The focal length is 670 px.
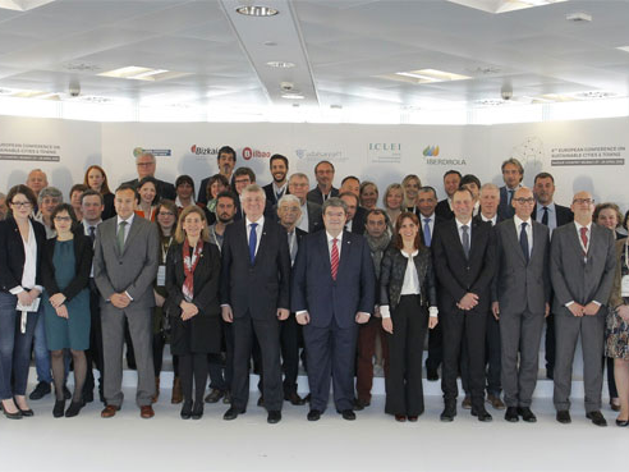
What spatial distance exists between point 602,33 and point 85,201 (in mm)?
4265

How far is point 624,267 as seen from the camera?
5436 millimetres

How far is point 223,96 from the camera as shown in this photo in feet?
29.1

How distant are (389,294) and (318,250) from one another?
655 mm

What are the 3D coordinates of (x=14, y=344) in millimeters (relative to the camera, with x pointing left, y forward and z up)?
(2341, 5144, -849)

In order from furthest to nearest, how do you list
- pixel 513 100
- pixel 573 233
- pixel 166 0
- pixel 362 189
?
pixel 513 100 → pixel 362 189 → pixel 573 233 → pixel 166 0

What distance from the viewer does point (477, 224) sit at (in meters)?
5.34

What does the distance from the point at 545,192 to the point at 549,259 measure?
4.77 feet

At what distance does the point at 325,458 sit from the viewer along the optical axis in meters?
4.54

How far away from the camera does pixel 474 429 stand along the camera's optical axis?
17.1 ft

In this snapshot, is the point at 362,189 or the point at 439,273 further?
the point at 362,189

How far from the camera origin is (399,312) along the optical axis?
5.19 metres

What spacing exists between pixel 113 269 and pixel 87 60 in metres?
2.51

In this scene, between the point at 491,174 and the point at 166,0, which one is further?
the point at 491,174

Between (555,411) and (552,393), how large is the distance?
0.26 m

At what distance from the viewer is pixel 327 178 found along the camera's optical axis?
21.9 ft

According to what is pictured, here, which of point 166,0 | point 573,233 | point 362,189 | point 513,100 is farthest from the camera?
point 513,100

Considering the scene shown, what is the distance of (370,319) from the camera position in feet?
17.9

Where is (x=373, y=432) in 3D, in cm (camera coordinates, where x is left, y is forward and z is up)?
(-44, 504, -147)

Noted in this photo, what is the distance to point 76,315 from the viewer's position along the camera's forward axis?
509cm

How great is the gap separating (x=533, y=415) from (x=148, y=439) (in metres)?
3.02

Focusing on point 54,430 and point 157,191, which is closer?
point 54,430

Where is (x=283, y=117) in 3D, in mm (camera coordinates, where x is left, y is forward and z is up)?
(513, 10925, 1935)
